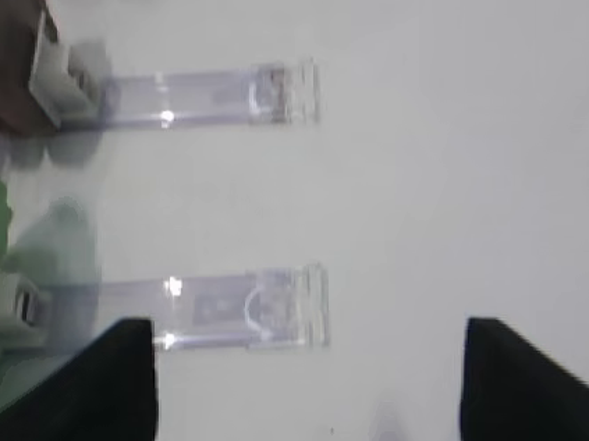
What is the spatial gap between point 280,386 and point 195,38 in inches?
8.19

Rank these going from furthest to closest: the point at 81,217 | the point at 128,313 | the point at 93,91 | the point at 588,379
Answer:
the point at 93,91
the point at 81,217
the point at 128,313
the point at 588,379

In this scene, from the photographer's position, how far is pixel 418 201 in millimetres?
336

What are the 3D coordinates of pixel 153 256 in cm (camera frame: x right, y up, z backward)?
(-6.8, -1.8, -33.2)

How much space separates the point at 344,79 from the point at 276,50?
0.145 ft

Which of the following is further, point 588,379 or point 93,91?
point 93,91

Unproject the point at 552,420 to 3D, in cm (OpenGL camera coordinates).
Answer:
(3.2, -2.5, -8.3)

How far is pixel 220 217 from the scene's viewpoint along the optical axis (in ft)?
1.11

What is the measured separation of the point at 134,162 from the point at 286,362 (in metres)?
0.14

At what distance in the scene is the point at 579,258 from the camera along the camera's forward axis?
1.038 ft

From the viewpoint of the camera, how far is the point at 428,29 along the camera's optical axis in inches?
15.20

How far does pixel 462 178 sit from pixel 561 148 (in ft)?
0.18

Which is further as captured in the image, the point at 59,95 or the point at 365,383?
the point at 59,95

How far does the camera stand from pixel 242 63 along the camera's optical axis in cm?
38.4

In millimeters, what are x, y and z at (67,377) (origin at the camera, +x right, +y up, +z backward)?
(-32, -22, -96)

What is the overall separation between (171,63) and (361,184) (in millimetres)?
132

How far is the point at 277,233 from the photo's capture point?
13.12 inches

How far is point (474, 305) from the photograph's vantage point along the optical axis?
0.31m

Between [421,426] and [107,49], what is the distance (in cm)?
26.7

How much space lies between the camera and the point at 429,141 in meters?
0.35

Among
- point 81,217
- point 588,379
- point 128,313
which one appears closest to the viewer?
point 588,379

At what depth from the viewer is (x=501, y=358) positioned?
100 mm
